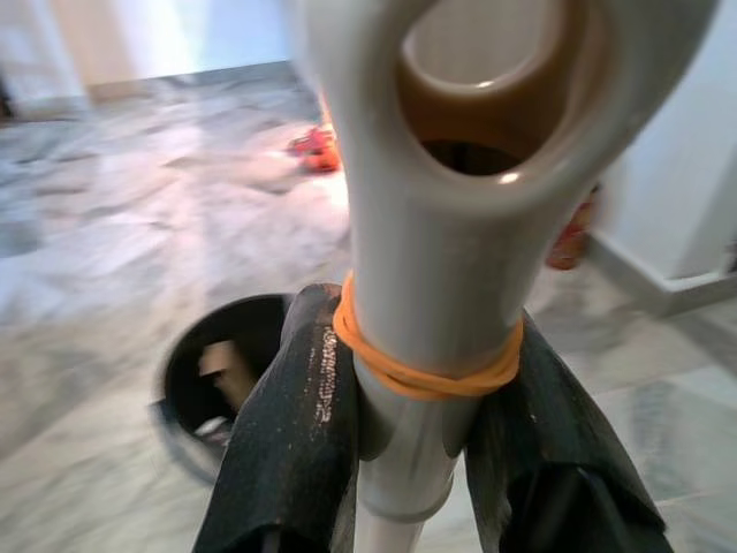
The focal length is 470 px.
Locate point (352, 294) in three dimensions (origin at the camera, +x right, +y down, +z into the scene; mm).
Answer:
(-3, 3, 64)

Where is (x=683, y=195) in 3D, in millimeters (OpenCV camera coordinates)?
(627, -159, 950)

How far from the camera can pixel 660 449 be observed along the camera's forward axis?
0.846m

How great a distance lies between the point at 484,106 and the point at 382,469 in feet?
0.196

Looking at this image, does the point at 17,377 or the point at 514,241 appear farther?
the point at 17,377

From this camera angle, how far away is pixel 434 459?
2.97 inches

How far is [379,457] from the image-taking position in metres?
0.077

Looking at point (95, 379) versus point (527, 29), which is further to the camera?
point (95, 379)

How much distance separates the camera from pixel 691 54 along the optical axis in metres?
0.061

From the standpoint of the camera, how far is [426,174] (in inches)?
2.30

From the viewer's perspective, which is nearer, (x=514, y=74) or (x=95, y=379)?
(x=514, y=74)

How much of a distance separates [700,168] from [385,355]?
1.072 metres

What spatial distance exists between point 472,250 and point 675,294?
115.9 cm

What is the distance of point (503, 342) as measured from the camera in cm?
6.0

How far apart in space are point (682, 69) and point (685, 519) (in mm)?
974

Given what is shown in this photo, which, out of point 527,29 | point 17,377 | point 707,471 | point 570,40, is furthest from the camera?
point 17,377

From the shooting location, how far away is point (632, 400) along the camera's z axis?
35.83 inches

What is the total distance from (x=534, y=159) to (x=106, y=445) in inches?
41.01

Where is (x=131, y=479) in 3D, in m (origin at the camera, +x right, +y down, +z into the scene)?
(-0.436, 0.372, 0.848)

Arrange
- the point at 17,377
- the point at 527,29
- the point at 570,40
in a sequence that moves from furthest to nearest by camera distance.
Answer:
the point at 17,377 → the point at 527,29 → the point at 570,40

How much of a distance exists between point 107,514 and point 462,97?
3.252 feet

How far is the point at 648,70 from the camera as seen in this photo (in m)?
0.053

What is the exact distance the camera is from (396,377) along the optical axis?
62 millimetres
